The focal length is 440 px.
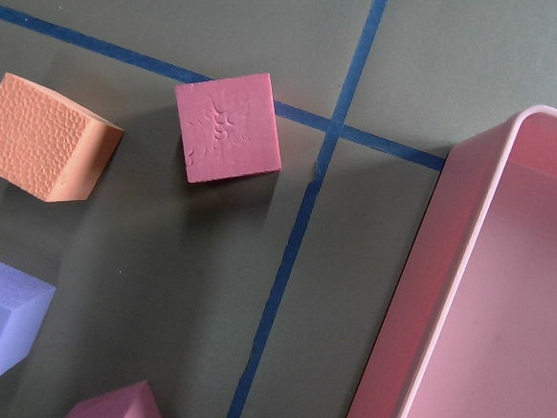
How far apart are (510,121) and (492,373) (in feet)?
0.683

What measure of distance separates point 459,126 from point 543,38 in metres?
0.092

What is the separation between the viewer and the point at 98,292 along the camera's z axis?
1.130 ft

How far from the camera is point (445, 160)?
341 millimetres

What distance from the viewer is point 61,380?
1.143 ft

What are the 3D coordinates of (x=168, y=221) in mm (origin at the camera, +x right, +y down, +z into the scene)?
(-85, 10, 342)

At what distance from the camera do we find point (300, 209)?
13.47 inches

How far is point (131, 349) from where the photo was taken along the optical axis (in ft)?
1.140

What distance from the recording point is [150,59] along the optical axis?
0.335 metres

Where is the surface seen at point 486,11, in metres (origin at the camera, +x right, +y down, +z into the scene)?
(0.158, -0.151, 0.335)

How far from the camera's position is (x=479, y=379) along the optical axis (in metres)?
0.349

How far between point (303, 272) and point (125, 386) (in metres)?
0.167

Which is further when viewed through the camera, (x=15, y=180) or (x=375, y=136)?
(x=375, y=136)

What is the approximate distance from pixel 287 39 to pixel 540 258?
25.8cm

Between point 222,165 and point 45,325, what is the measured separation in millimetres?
198

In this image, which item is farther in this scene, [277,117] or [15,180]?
[277,117]

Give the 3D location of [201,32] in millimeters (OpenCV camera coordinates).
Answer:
(-58, -134, 334)

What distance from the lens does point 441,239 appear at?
0.287m

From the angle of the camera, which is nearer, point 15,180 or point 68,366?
point 15,180

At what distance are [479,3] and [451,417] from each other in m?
0.322

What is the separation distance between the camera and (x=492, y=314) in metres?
0.346
